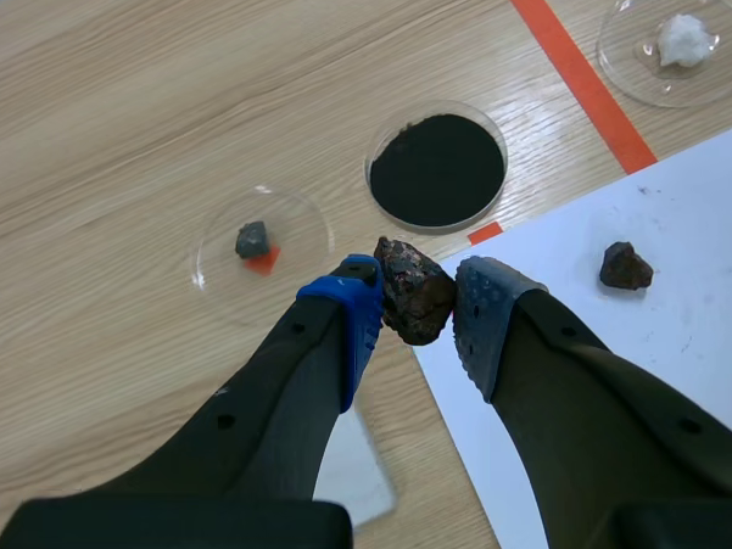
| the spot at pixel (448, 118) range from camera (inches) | 12.3 |
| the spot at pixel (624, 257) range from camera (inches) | 9.8 |
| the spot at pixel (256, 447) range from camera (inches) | 2.8 |
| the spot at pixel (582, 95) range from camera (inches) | 11.9 |
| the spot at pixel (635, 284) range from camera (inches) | 9.9 |
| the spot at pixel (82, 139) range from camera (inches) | 14.4 |
